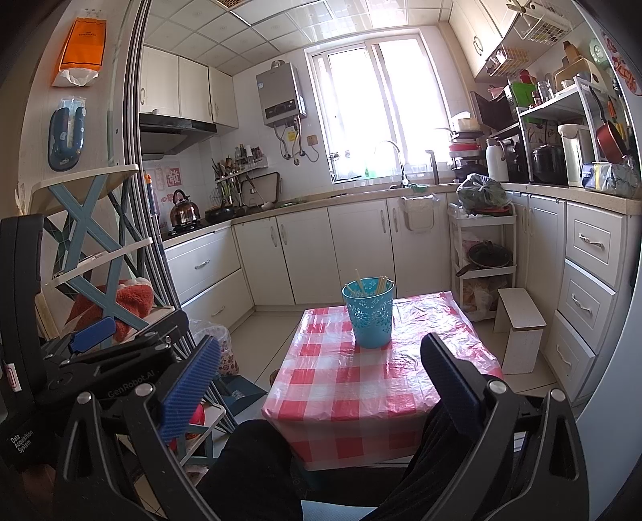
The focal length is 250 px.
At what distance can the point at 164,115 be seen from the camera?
3.564ft

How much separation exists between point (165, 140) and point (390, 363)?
1901 mm

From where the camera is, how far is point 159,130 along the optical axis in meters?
1.139

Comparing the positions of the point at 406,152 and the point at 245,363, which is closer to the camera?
the point at 245,363

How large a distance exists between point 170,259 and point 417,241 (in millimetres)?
1427

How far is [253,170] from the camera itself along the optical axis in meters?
2.041

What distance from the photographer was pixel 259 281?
72.27 inches

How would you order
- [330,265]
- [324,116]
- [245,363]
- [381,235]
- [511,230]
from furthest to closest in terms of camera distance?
[324,116], [330,265], [381,235], [245,363], [511,230]

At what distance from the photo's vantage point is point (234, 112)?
190.8 centimetres

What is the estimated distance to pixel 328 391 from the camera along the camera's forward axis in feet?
1.606

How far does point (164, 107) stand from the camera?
45.71 inches

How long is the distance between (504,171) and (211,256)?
1.939 metres

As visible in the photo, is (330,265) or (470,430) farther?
(330,265)

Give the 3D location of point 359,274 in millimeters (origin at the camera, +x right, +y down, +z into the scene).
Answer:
(248, 41, 1589)

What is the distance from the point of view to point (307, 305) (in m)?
1.791

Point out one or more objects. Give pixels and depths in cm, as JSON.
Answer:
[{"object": "white trolley", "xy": [491, 272], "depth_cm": 108.2}, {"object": "white stool", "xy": [522, 325], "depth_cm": 71.8}, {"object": "chopsticks", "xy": [381, 283], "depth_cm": 65.0}]

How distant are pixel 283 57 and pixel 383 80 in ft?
3.158

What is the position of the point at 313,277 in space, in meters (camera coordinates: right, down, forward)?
(-0.051, 0.066, 1.698)
